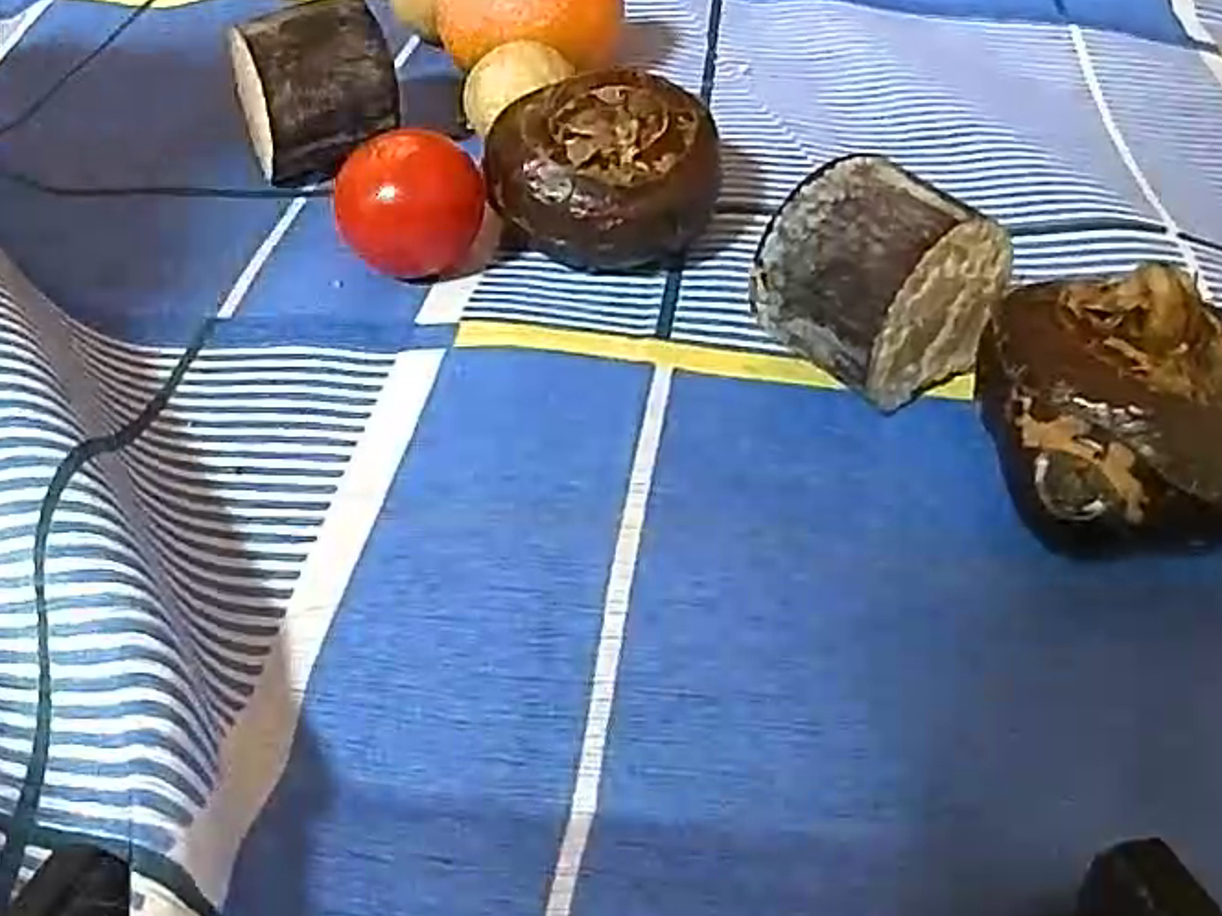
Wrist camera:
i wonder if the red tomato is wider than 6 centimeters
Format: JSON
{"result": false}
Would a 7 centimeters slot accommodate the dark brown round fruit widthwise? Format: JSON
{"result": true}
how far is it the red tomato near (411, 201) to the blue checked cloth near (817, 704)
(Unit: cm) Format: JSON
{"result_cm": 10.6}
